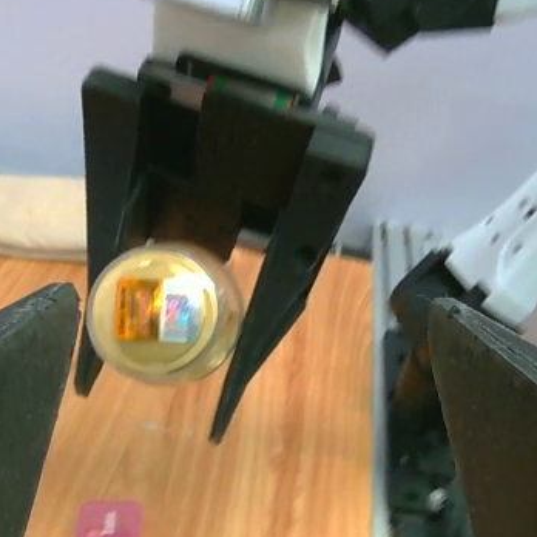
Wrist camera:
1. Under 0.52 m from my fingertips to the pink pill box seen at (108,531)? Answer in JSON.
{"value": true}
